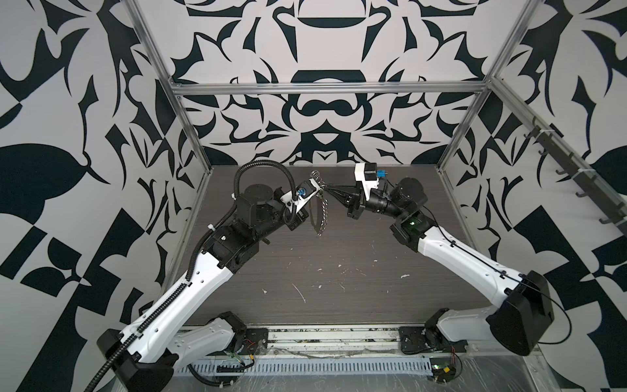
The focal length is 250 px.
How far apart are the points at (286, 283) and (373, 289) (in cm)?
30.6
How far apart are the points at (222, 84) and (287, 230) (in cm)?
67.4
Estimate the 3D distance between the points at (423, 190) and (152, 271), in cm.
78.1
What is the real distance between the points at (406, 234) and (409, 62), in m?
0.665
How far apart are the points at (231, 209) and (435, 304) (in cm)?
75.3
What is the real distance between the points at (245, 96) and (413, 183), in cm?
75.5
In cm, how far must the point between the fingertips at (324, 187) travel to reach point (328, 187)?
1.3
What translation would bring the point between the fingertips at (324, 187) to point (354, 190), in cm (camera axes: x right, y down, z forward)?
6.9, 0.7, -3.3
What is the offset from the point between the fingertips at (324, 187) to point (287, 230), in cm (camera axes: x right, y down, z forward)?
-9.4, 10.7, -0.3
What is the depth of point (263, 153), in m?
1.215
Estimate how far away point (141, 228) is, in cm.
81.5
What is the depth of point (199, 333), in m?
0.556
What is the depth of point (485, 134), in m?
0.955
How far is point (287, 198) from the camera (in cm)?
57.8
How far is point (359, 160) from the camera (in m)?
1.251
